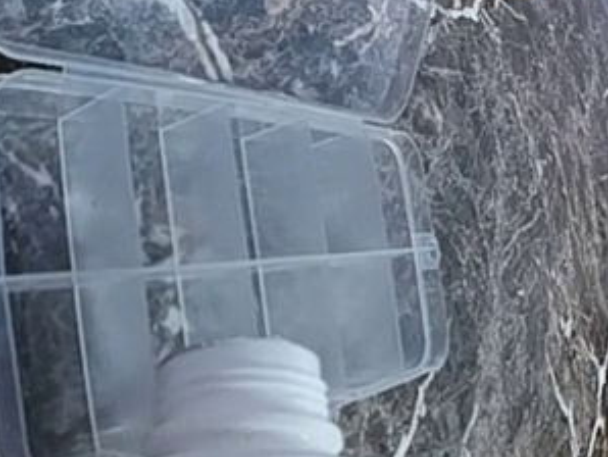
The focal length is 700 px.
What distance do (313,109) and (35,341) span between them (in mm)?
101

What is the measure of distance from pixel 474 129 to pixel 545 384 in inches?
4.64

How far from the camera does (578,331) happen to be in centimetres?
34.7

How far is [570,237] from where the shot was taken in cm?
36.1

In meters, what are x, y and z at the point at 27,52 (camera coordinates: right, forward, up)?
(-0.051, 0.120, 0.033)

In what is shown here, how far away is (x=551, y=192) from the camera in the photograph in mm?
346

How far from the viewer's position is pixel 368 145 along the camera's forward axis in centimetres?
20.1

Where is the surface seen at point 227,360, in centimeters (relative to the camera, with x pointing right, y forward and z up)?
(-1.0, 9.2, -1.8)

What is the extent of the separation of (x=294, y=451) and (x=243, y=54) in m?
0.112

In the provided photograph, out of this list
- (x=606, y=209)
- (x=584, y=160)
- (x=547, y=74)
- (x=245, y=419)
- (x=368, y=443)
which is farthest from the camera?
(x=606, y=209)

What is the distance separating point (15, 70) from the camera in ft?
0.382

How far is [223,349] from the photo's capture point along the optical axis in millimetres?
94

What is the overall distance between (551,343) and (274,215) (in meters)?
0.198

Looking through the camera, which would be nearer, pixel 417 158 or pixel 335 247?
pixel 335 247

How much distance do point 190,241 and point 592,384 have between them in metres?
0.294

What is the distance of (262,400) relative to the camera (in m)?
0.089

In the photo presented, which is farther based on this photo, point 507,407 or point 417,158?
point 507,407

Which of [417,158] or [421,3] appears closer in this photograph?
[417,158]

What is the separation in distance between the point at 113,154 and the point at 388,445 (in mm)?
114

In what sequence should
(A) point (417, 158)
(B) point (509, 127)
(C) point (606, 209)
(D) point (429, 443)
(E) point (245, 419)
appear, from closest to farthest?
(E) point (245, 419) → (D) point (429, 443) → (A) point (417, 158) → (B) point (509, 127) → (C) point (606, 209)

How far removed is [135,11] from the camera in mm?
143

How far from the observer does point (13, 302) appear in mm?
108

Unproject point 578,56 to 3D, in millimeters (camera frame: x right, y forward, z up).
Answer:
(197, 465, 121)
